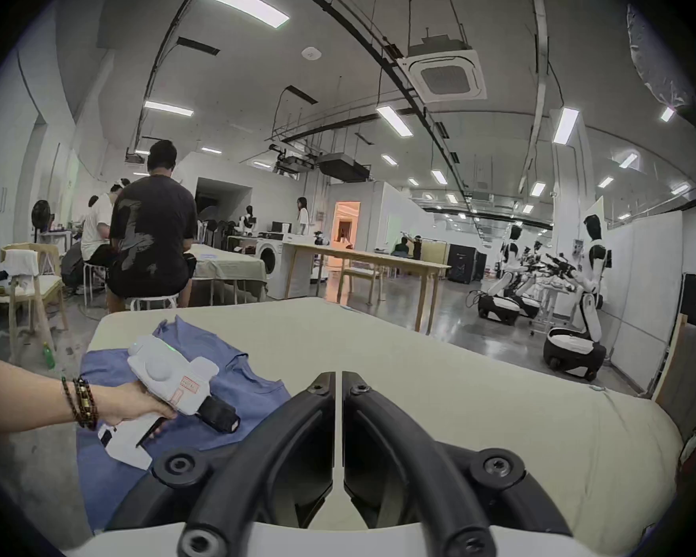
Q1. how far away is point (298, 193) from the camera in this shot
A1. approximately 7.88 m

Q2. how far away is point (397, 214) from the camera in this shot
A2. approximately 7.77 m

Q3. how far away is point (304, 272) from the camera in this shot
A3. approximately 2.90 m

Q4. how far away is point (388, 230) from the camera in this shot
A4. approximately 7.47 m

Q5. how far away is point (507, 432) from the camera in this shot
A5. approximately 0.34 m

